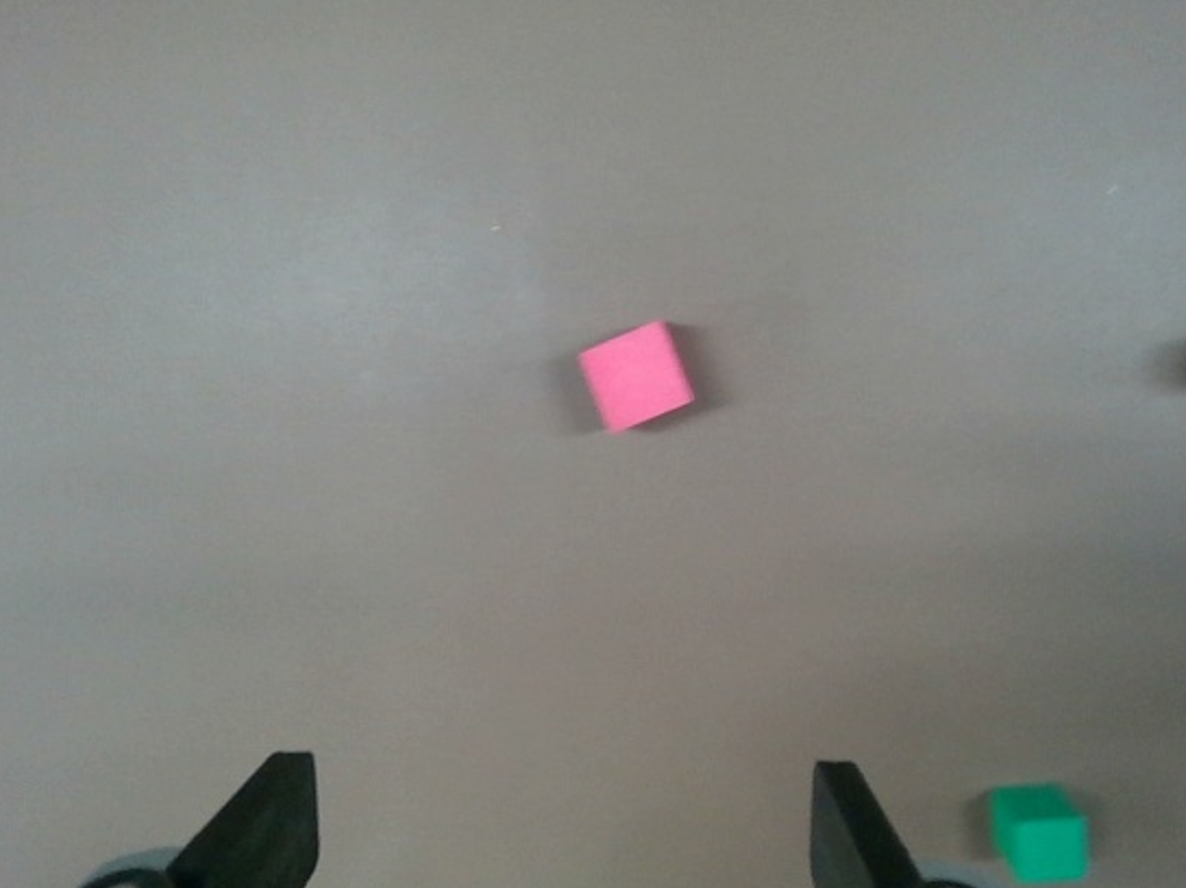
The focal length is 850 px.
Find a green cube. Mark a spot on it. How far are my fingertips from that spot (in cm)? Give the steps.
Where the fingertips would meet: pixel (565, 807), depth ~ 16.4 cm
Green cube: pixel (1039, 828), depth ~ 60.9 cm
Ahead = object depth - fingertip depth = 60.9 - 16.4 = 44.5 cm
Right of the fingertips ~ 31.6 cm
Down from the fingertips ~ 18.5 cm
Total distance = sqrt(ahead**2 + right**2 + down**2) = sqrt(44.5**2 + 31.6**2 + 18.5**2) = 57.6 cm
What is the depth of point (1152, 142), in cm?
56.7
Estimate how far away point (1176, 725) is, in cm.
63.4
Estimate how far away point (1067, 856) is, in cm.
60.9
